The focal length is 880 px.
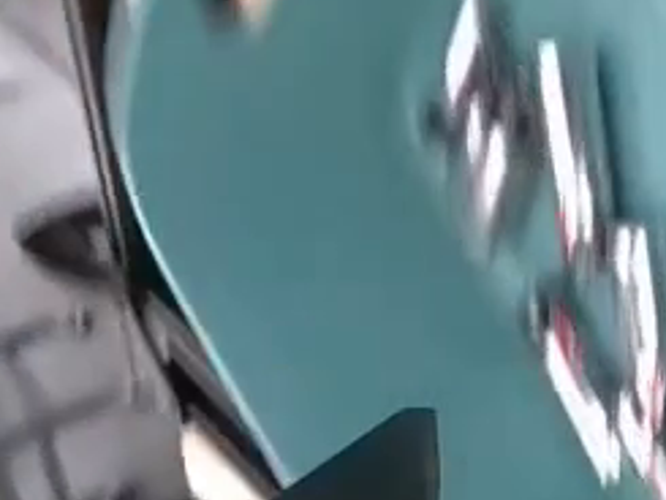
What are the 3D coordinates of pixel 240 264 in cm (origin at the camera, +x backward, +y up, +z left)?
(-22.1, -0.4, 2.1)

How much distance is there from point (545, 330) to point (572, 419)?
0.03m

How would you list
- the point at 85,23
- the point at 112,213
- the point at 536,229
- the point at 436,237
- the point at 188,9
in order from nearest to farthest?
the point at 188,9 → the point at 536,229 → the point at 436,237 → the point at 85,23 → the point at 112,213

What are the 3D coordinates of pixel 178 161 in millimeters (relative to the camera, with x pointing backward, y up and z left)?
(-214, 20, 34)

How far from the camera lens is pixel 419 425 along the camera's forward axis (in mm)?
100

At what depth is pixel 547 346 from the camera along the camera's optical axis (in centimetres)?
22.1

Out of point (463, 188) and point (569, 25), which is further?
point (463, 188)

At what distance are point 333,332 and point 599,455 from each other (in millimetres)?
76

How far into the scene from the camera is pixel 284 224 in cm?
22.6

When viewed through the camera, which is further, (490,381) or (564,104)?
(490,381)

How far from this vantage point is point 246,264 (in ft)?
0.73

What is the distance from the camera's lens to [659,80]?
0.17 m

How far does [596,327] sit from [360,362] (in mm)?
59

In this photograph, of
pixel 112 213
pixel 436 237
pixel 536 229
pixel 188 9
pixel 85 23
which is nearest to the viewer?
pixel 188 9

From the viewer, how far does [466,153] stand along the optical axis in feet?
0.74

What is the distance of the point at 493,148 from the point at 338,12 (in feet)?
0.16

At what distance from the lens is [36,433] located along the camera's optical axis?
144.42 inches

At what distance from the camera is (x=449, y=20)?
21.6 centimetres

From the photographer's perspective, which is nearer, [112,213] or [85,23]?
[85,23]

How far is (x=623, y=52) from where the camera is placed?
0.586 feet

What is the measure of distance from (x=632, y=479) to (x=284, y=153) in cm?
12.0

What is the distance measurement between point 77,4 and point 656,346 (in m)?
0.29

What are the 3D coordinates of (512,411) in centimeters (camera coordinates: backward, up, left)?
(-22.6, -4.3, -4.7)
